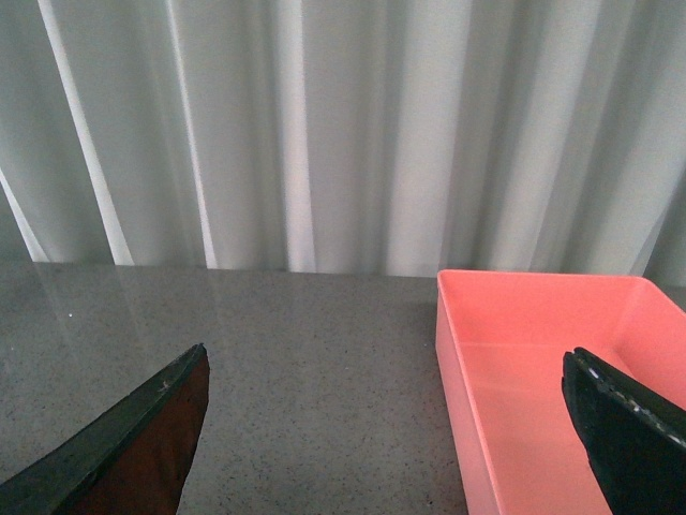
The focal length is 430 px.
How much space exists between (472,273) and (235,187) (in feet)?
1.26

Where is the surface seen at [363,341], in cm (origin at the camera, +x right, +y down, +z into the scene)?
(2.7, 10.3, 56.1)

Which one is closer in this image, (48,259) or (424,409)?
(424,409)

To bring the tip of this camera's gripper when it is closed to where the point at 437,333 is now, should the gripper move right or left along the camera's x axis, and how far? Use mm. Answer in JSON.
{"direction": "right", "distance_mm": 106}

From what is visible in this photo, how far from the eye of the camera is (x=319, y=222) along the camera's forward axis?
0.67m

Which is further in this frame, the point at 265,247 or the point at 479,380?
the point at 265,247

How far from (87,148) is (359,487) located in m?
0.59

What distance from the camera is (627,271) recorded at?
654 mm

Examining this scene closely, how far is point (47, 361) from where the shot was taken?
52.5 cm

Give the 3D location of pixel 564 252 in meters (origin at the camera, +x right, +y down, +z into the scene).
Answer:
(0.365, -0.017, 0.701)

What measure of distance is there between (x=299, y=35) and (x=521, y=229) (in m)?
0.42

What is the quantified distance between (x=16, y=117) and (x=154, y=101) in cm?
20.8

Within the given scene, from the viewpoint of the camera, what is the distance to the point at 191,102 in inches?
22.99

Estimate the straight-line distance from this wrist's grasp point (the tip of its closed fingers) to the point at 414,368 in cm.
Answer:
43.5

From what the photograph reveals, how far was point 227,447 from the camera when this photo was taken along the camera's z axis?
0.42m

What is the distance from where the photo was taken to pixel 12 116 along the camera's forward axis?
0.62 m

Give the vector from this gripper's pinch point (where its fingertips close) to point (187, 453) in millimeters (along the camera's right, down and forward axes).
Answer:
(-41, 18, -11)

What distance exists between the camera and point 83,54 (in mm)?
562

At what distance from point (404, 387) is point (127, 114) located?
543 mm

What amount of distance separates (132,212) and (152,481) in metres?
0.69

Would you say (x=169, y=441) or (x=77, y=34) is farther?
(x=77, y=34)

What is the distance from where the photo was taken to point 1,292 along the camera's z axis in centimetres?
66.0

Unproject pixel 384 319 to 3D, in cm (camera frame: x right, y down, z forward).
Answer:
(5.7, 8.0, 60.5)

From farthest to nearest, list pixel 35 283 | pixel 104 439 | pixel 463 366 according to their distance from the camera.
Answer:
pixel 35 283 → pixel 463 366 → pixel 104 439

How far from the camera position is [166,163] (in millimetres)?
674

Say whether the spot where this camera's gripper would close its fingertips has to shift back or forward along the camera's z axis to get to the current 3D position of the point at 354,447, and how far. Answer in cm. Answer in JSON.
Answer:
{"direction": "forward", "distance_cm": 31.6}

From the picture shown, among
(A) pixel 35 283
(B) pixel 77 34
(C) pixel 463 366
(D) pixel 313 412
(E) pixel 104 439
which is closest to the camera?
(E) pixel 104 439
